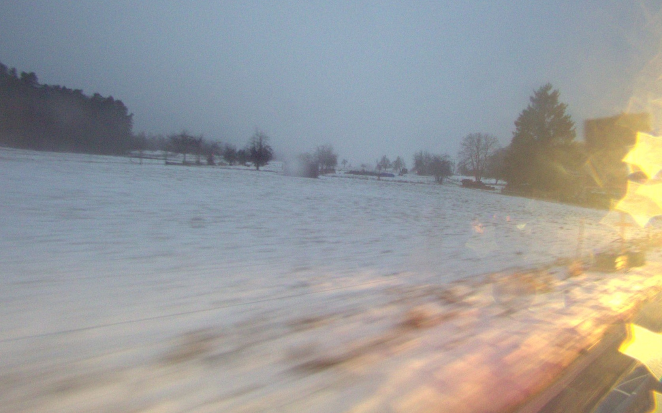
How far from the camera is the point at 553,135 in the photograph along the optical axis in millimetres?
63684

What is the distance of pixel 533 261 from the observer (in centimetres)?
1027

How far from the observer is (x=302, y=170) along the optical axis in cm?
6976

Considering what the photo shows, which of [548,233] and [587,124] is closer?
[587,124]

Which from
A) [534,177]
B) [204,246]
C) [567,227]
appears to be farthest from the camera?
[534,177]

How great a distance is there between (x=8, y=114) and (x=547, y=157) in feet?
237

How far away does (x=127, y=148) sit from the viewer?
67.8m

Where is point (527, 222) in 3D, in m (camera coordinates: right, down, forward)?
(10.41, 0.82, 21.53)

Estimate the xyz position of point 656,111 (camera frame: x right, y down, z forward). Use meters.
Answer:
(7.16, -2.02, 8.99)

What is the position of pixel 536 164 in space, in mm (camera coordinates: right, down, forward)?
(32967, -6584, 64800)

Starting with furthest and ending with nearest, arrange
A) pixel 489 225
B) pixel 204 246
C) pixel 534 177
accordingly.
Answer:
pixel 534 177
pixel 489 225
pixel 204 246

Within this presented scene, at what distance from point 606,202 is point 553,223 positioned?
31668 millimetres

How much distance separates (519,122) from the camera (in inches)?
2693

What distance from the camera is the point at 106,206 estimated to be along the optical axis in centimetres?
1208

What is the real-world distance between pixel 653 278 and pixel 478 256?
3749 mm

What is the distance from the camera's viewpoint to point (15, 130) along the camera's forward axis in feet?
126

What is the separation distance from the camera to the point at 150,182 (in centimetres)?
2404

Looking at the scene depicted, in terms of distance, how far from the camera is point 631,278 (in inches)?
297

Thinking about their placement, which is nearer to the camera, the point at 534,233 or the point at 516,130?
the point at 534,233

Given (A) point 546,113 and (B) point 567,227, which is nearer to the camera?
(B) point 567,227

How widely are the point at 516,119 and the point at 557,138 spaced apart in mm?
8287

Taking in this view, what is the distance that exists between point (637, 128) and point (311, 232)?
8.20 meters

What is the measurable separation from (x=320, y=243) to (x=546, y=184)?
7093cm
